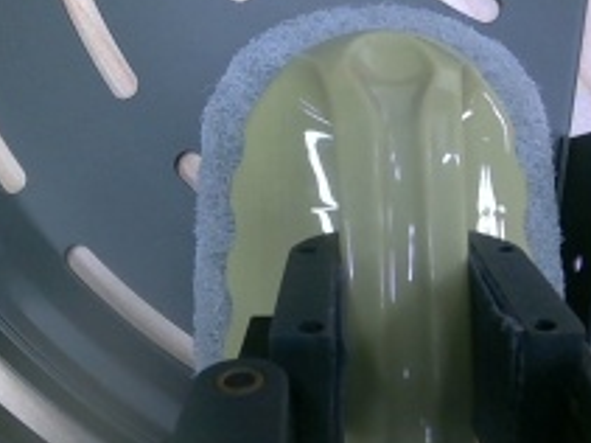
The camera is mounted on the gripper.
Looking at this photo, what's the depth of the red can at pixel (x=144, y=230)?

I can't spot any red can.

From where the camera stands, is the spot at (x=376, y=287) or the spot at (x=68, y=405) closer?

The spot at (x=376, y=287), it seems.

Give me the depth of the scrubber at pixel (x=385, y=164).

It's 3.7 inches away.

